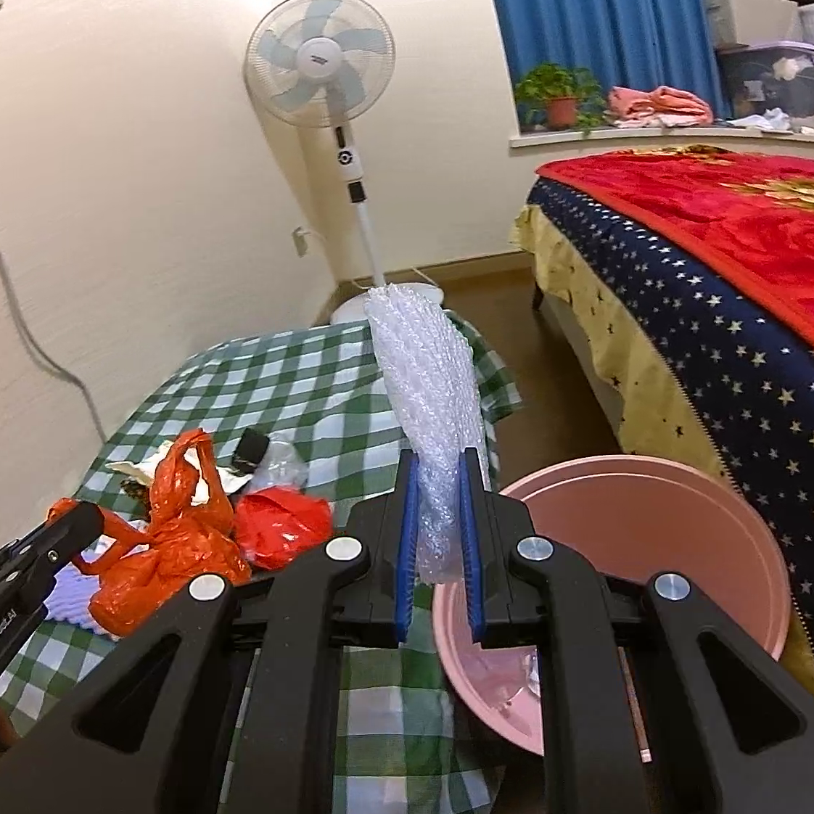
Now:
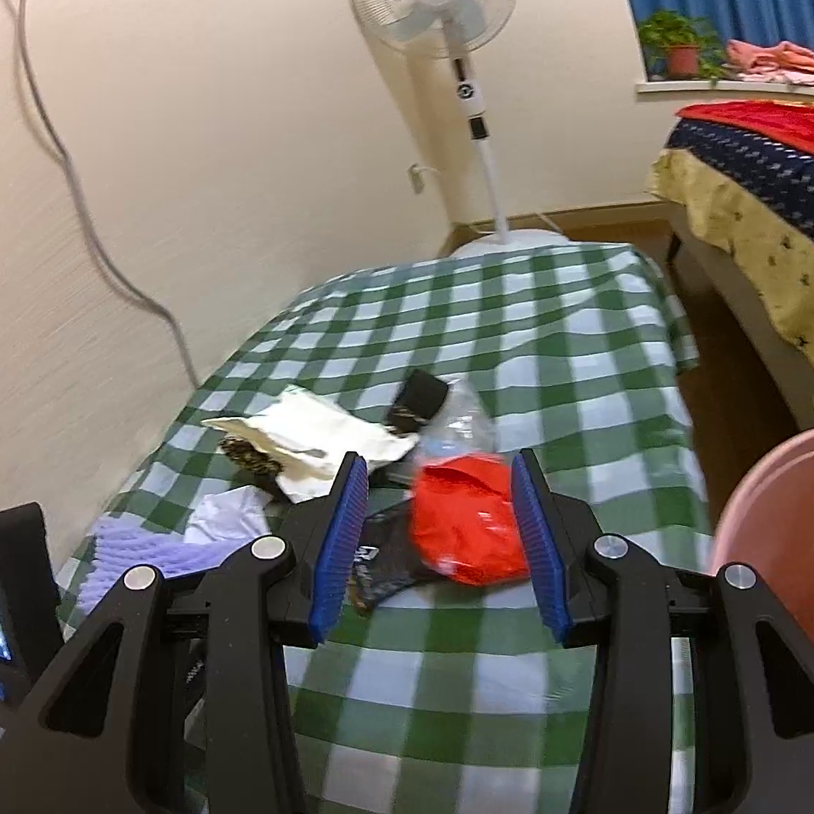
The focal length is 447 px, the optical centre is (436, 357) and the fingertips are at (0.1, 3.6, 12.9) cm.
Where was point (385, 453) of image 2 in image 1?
[227, 487]
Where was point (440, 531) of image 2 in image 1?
[249, 535]
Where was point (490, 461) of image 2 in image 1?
[286, 491]
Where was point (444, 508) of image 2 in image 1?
[253, 520]
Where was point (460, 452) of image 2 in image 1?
[272, 485]
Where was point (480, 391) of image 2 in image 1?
[297, 442]
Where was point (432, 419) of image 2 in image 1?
[259, 464]
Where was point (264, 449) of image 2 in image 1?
[150, 488]
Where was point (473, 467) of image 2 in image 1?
[275, 494]
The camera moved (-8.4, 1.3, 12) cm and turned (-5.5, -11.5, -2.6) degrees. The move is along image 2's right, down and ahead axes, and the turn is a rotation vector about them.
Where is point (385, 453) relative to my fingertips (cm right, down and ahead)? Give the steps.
Same point in image 1: (227, 487)
Lens distortion: too large to triangulate
Estimated depth ≈ 27.9 cm
Right of the camera ≈ -3.3 cm
Down from the camera ≈ 6.1 cm
Offset = (right, down, depth) - fingertips = (-3.3, 6.1, 27.9) - (0.1, 3.6, 12.9) = (-3.4, 2.5, 15.0) cm
Between the fingers? no
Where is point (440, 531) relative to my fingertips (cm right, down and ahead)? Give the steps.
Same point in image 1: (249, 535)
Lens distortion: too large to triangulate
Estimated depth ≈ 20.4 cm
Right of the camera ≈ 0.2 cm
Down from the camera ≈ 8.4 cm
Offset = (right, down, depth) - fingertips = (0.2, 8.4, 20.4) - (0.1, 3.6, 12.9) = (0.1, 4.8, 7.5) cm
Between the fingers? no
